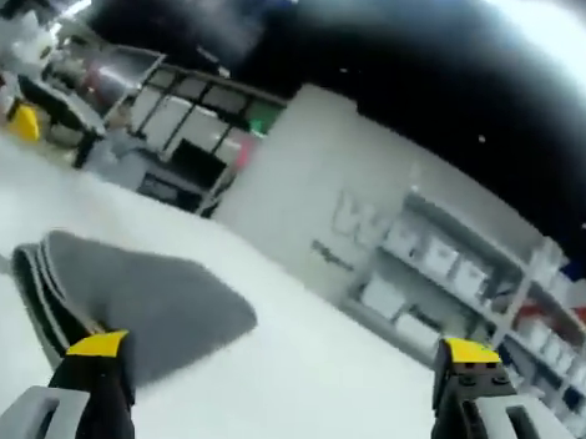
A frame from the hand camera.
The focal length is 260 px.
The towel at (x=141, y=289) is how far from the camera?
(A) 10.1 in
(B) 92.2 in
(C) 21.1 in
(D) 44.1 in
A
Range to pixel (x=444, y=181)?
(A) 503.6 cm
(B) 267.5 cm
B
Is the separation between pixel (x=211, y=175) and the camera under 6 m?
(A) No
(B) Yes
B
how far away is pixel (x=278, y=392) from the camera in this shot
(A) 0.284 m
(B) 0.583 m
A
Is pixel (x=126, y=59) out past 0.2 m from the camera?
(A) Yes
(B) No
A
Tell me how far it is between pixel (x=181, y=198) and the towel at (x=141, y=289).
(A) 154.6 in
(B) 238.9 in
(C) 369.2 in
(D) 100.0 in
D
